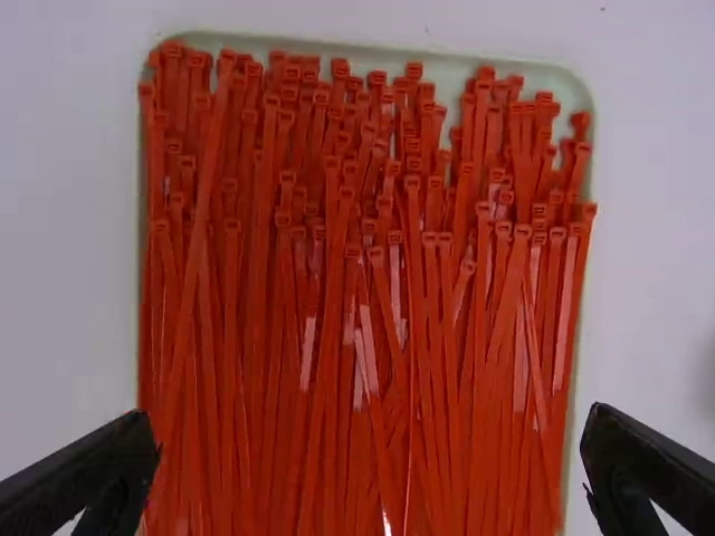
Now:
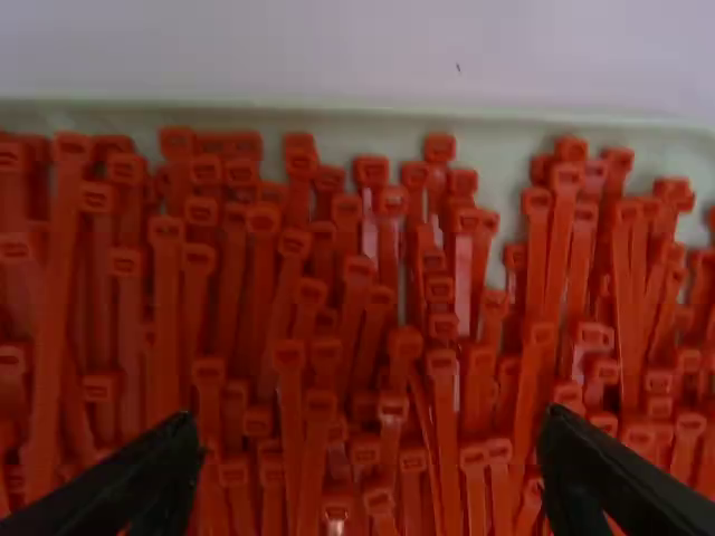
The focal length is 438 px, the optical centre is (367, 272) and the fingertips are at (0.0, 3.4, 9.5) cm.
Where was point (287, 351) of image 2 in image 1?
[331, 162]
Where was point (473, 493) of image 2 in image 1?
[429, 259]
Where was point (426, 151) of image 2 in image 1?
[407, 71]
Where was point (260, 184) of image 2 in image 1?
[320, 82]
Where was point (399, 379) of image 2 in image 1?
[388, 187]
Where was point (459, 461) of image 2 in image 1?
[421, 239]
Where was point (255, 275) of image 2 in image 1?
[314, 128]
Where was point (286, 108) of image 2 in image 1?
[334, 45]
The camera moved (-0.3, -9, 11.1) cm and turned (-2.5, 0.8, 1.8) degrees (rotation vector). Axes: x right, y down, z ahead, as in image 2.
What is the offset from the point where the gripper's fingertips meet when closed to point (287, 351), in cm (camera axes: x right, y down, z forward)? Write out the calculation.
In image 1: (331, 162)
Lens distortion: small
With the camera's turn undone = (331, 162) rotated by (2.5, -0.8, -1.8) degrees = (321, 143)
Parallax in y = 143 - 351 = -208 px
Pixels from centre = 143 - 272 = -129 px
Depth = (focal length * move down - pixels from centre * move ahead) / parallax = (438 * (-9) - (-129) * 11.1) / (-208) = (-3942 - (-1431.9)) / (-208) = -2510.1 / (-208) = 12.1 cm
Right of the camera = (x - centre x) * depth / focal length = (287 - 367) * 12.1 / 438 = -2.2 cm
Down from the camera = (y - centre y) * depth / focal length = (351 - 272) * 12.1 / 438 = 2.2 cm
From the fingertips = (right, down, depth) - fingertips = (-2.2, 2.2, 12.1) - (0.0, 3.4, 9.5) = (-2.2, -1.2, 2.6) cm
Between the fingers? no
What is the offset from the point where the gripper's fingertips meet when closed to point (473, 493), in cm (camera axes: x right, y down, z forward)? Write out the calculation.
In image 1: (429, 259)
Lens distortion: small
With the camera's turn undone = (429, 259) rotated by (2.5, -0.8, -1.8) degrees = (422, 238)
Parallax in y = 238 - 493 = -255 px
Pixels from centre = 238 - 272 = -34 px
Depth = (focal length * move down - pixels from centre * move ahead) / parallax = (438 * (-9) - (-34) * 11.1) / (-255) = (-3942 - (-377.4)) / (-255) = -3564.6 / (-255) = 14.0 cm
Right of the camera = (x - centre x) * depth / focal length = (473 - 367) * 14.0 / 438 = 3.4 cm
Down from the camera = (y - centre y) * depth / focal length = (493 - 272) * 14.0 / 438 = 7.1 cm
From the fingertips = (right, down, depth) - fingertips = (3.4, 7.1, 14.0) - (0.0, 3.4, 9.5) = (3.4, 3.7, 4.5) cm
Between the fingers? no
